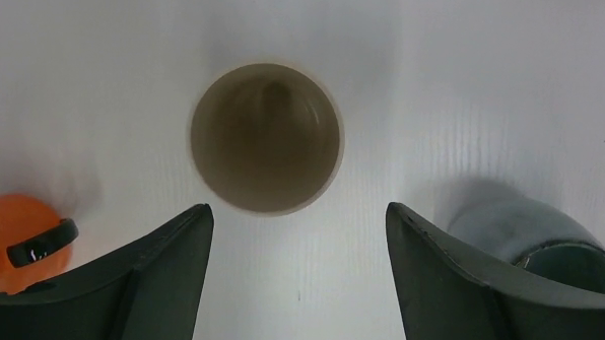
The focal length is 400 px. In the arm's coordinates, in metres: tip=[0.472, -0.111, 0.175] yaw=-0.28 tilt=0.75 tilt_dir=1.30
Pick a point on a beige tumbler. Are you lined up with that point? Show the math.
Beige tumbler: at (265, 137)
Where the gripper would land if lowered vertically: (300, 180)
Gap right in the image ≈ -0.028 m
Gap up in the image ≈ 0.021 m
Image right, in the arm's axes = (cos(yaw), sin(yaw)) = (cos(-0.28), sin(-0.28)) = (0.961, -0.276)
Image up, in the arm's axes = (-sin(yaw), cos(yaw)) = (0.276, 0.961)
Move = gap right * image right + gap up * image up = -0.028 * (0.961, -0.276) + 0.021 * (0.276, 0.961) = (-0.021, 0.028) m
Target = tip + move = (0.472, -0.111) + (-0.021, 0.028) = (0.451, -0.083) m
Length of the move = sqrt((-0.021)^2 + 0.028^2) = 0.035 m
Lined up (within 0.02 m)? 0.035 >= 0.02, so no
